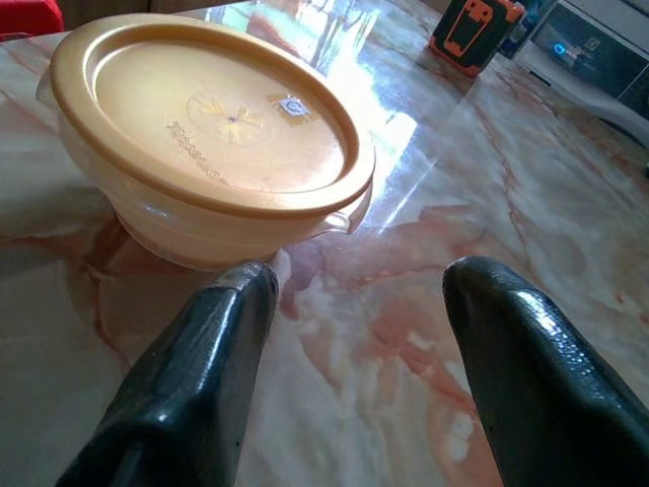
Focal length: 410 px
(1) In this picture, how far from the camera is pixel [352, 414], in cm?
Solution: It's about 15.6 cm away.
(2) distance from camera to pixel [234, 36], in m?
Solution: Roughly 0.189 m.
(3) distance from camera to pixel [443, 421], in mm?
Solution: It's 171 mm away.
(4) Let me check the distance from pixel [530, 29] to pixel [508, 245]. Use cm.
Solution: Close to 74.5 cm.
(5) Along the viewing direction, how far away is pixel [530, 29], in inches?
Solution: Somewhere near 32.2 in.
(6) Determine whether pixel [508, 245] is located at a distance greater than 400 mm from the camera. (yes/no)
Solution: no
